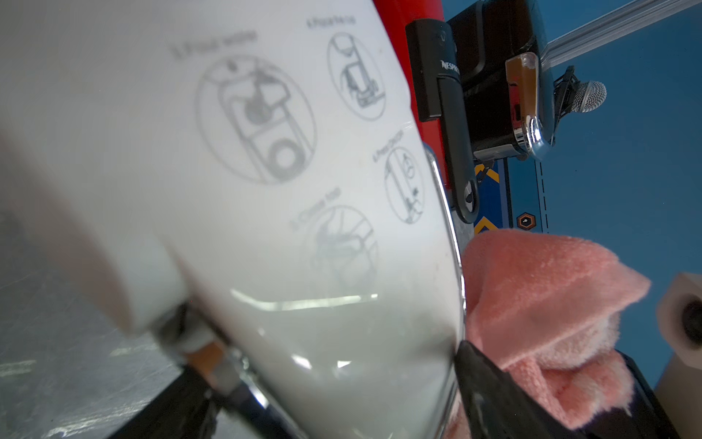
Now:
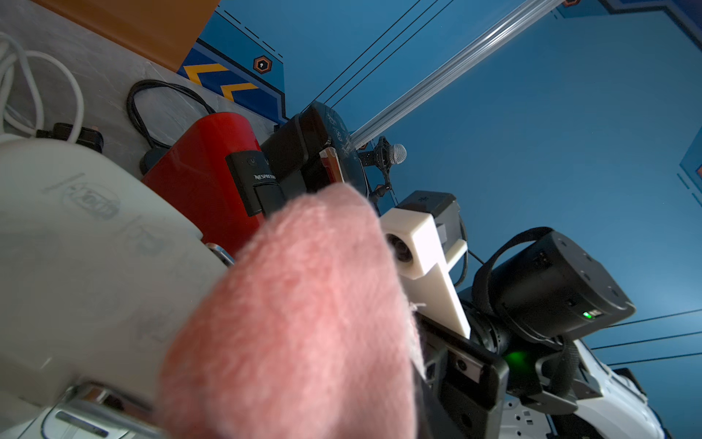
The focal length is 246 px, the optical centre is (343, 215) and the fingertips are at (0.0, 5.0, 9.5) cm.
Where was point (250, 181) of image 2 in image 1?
[434, 68]
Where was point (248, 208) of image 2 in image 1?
[422, 106]
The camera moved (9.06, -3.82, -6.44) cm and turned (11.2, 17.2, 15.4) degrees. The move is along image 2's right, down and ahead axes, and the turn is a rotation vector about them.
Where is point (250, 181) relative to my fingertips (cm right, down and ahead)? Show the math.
Match in image 1: (434, 68)
Lens distortion: small
Corrected for the turn = (434, 68) rotated by (-11.2, -17.2, -15.4) degrees = (322, 124)
Parallax in x = 322 - 250 = 72 px
Pixels from centre = 322 - 343 = -21 px
Depth = (focal length · move right - pixels from centre · move ahead) / parallax = (246 · 9.06 - (-21) · (-6.44)) / 72 = (2228.76 - 135.24) / 72 = 2093.52 / 72 = 29.1 cm
Right of the camera ≈ -11.0 cm
Down from the camera ≈ -3.8 cm
Offset = (right, down, depth) - fingertips = (-11.0, -3.8, 29.1) - (0.0, 5.0, 9.5) = (-11.0, -8.8, 19.6) cm
If I closed now, would that point be between the fingertips? no
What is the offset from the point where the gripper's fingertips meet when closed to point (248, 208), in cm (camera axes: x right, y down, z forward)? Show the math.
Match in image 1: (422, 106)
Lens distortion: small
Corrected for the turn = (422, 106) rotated by (-11.2, -17.2, -15.4) degrees = (321, 156)
Parallax in x = 321 - 248 = 73 px
Pixels from centre = 321 - 343 = -22 px
Depth = (focal length · move right - pixels from centre · move ahead) / parallax = (246 · 9.06 - (-22) · (-6.44)) / 73 = (2228.76 - 141.68) / 73 = 2087.08 / 73 = 28.6 cm
Right of the camera = (x - centre x) · depth / focal length = (248 - 343) · 28.6 / 246 = -11.0 cm
Down from the camera = (y - centre y) · depth / focal length = (208 - 215) · 28.6 / 246 = -0.8 cm
Offset = (right, down, depth) - fingertips = (-11.0, -0.8, 28.6) - (0.0, 5.0, 9.5) = (-11.0, -5.8, 19.1) cm
If I closed now, would that point be between the fingertips? no
